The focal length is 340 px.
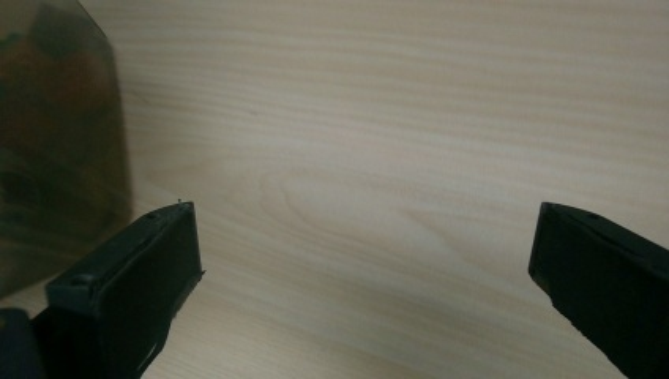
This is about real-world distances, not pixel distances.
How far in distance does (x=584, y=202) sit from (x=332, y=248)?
0.407 ft

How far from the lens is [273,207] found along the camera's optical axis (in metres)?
0.185

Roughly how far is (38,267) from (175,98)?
0.130 m

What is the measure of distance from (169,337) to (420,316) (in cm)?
12.4

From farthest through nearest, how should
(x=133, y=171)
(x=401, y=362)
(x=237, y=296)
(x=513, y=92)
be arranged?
(x=133, y=171)
(x=513, y=92)
(x=237, y=296)
(x=401, y=362)

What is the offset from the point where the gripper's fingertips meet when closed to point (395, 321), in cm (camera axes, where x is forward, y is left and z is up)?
(4.5, -1.9, -5.4)

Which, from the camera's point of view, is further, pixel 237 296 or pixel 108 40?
pixel 108 40

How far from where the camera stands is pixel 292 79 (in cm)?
22.1

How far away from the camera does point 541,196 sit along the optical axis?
16.9cm

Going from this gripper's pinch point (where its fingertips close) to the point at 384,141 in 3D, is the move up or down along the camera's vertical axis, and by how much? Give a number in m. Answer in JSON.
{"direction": "up", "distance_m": 0.033}

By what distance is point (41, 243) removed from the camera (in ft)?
0.663

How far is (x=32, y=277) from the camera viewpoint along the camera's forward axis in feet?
0.642

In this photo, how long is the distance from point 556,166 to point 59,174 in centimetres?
29.6

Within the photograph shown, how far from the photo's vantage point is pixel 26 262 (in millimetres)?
199

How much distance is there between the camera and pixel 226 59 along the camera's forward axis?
0.239 m

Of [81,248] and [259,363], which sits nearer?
[259,363]

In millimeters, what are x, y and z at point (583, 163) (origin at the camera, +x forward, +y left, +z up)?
(172, -126, 13)

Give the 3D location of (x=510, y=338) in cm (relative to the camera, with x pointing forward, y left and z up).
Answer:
(14.7, -7.6, -6.4)

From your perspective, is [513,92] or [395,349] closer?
[395,349]

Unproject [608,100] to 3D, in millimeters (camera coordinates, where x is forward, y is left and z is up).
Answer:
(183, -148, 48)

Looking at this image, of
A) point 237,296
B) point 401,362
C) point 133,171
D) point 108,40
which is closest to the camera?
point 401,362

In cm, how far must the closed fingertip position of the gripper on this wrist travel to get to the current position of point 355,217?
6.4

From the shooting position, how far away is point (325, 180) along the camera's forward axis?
18.8cm

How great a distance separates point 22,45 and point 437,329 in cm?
31.6

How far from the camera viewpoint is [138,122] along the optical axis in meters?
0.232

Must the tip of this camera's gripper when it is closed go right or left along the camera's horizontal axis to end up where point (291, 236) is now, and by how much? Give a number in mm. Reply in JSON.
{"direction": "left", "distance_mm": 31}

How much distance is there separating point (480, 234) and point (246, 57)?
186 mm
